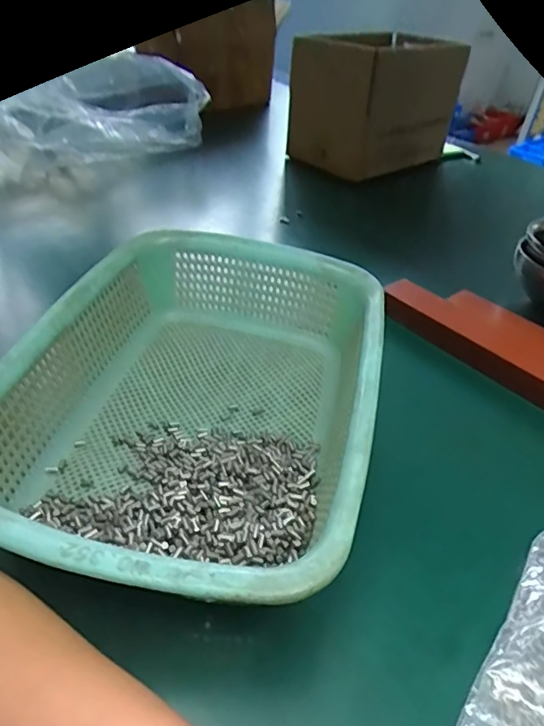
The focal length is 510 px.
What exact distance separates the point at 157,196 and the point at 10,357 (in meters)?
0.824

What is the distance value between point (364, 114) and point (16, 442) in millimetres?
696

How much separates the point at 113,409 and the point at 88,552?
17.6 centimetres

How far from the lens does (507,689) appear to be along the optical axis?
24.2cm

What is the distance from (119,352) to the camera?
421 millimetres

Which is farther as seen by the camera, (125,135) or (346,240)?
(125,135)

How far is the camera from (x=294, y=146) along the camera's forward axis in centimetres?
89.1

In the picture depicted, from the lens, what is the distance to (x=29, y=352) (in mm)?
315

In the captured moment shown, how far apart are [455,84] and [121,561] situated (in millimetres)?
964

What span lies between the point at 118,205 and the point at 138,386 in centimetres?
64.4

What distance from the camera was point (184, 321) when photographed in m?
0.467

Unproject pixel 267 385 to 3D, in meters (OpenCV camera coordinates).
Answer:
(-0.004, 0.019, 0.427)

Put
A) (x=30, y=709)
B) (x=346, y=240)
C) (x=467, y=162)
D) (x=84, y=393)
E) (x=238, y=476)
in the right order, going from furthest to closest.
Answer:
1. (x=467, y=162)
2. (x=346, y=240)
3. (x=84, y=393)
4. (x=238, y=476)
5. (x=30, y=709)

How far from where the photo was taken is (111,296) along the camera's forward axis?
39.6cm

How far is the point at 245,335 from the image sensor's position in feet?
1.543

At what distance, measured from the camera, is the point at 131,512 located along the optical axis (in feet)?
0.977

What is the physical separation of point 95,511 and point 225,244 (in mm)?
244

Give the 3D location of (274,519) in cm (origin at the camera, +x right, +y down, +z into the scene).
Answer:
(0.1, 9.2, 29.8)

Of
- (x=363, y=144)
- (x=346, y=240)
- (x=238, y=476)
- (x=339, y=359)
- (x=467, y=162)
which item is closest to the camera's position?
(x=238, y=476)

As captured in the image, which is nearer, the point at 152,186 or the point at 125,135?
the point at 125,135

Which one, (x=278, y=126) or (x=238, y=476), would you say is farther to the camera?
(x=278, y=126)

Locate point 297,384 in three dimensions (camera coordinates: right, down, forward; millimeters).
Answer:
(21, 18, 423)

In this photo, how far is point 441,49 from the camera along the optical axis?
2.697ft
